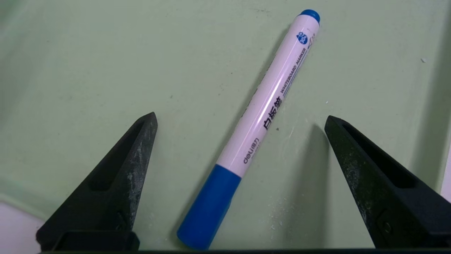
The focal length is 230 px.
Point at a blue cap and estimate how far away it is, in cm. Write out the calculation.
Pixel: (196, 232)
Endpoints: (194, 200), (223, 216)
Size in the image = sqrt((223 - 194)^2 + (216 - 200)^2) = 33 px
Actual size: about 1.6 cm
Depth = focal length * actual size / size in the image = 230 * 1.6 / 33 = 11.2 cm
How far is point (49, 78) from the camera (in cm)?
13.4
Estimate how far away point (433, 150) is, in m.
0.13
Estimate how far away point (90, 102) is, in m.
0.13
